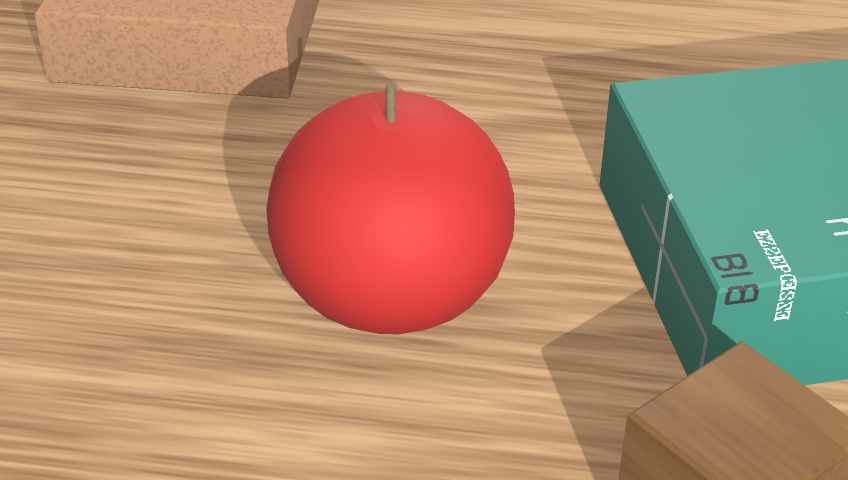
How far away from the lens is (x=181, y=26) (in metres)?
0.467

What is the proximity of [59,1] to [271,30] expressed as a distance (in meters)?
0.069

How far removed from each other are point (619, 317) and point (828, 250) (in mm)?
61

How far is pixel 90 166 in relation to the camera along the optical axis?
45.3 centimetres

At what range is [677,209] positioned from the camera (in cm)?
38.0

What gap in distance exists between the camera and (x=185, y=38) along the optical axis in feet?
1.541

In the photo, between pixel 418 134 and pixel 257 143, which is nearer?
pixel 418 134

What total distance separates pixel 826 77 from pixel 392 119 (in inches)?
5.29

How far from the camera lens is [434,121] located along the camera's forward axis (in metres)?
0.374

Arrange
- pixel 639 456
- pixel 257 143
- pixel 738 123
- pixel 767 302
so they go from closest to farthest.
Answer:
pixel 639 456, pixel 767 302, pixel 738 123, pixel 257 143

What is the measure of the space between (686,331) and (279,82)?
0.535 feet

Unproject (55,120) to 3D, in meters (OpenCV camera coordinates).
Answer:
(-0.115, -0.037, 0.471)

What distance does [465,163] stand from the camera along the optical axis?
0.368 meters

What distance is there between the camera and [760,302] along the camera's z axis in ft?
1.188

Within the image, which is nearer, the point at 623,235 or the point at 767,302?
the point at 767,302

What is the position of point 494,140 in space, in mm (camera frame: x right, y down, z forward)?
(22, -31, 465)

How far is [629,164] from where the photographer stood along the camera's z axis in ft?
1.361

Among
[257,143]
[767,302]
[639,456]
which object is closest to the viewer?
[639,456]

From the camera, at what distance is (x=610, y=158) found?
1.419ft

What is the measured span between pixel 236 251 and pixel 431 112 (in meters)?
0.080

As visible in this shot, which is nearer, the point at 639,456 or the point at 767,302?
the point at 639,456

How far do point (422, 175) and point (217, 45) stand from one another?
0.133 m

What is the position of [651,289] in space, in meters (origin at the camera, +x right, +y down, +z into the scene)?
(0.061, 0.013, 0.408)
